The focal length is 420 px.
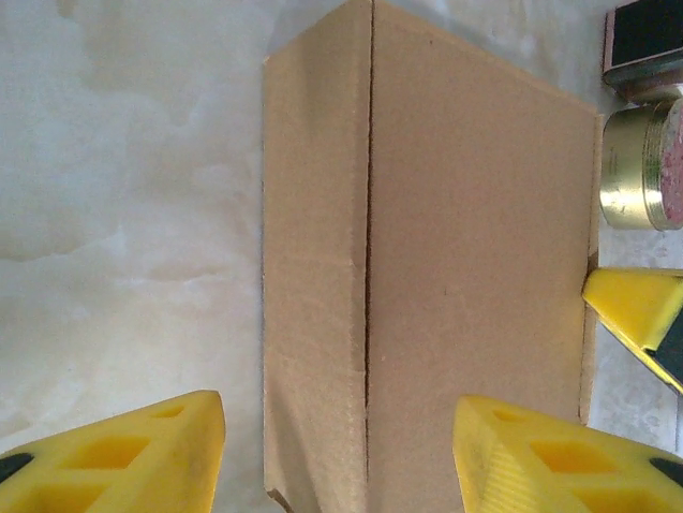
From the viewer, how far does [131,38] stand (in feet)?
0.39

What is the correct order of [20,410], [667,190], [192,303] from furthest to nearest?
[667,190] → [192,303] → [20,410]

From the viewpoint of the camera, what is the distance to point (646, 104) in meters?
0.33

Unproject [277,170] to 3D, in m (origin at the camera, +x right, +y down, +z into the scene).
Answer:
(-0.021, -0.028, 0.136)

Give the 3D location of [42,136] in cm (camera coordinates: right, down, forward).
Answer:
(-7.7, -3.1, 10.6)

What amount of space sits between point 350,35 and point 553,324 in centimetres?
14.5

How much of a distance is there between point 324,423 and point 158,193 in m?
0.08

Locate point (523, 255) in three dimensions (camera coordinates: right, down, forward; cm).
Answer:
(7.0, 0.0, 16.3)

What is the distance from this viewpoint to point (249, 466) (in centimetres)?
14.8

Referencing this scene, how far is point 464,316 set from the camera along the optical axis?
0.14m

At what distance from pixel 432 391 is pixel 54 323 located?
110mm

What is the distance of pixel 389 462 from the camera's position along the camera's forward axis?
0.12 m

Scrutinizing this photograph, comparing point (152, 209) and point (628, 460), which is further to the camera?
point (152, 209)

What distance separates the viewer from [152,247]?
0.408 feet

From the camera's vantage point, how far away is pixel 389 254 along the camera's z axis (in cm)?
11.6

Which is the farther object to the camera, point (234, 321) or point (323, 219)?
point (234, 321)

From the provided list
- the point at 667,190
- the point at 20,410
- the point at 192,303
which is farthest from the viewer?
the point at 667,190

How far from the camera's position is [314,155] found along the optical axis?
0.12 metres

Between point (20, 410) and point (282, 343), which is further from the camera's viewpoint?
point (282, 343)

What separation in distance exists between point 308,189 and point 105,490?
87 millimetres

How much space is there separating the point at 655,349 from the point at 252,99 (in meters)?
0.18

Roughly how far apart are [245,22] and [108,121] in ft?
0.19

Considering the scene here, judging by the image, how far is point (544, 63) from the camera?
26.4cm
